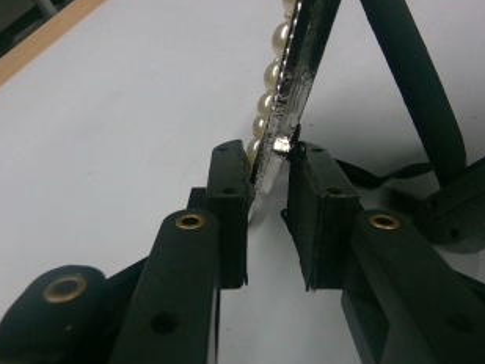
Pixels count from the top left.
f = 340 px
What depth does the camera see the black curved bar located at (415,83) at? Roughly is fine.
It's 11 centimeters away.
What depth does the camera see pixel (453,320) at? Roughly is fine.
It's 5 centimeters away.
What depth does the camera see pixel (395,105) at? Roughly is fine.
It's 20 centimeters away.
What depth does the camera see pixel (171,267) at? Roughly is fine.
It's 6 centimeters away.
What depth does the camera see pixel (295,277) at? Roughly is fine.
It's 16 centimeters away.
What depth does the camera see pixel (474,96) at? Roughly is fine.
It's 20 centimeters away.
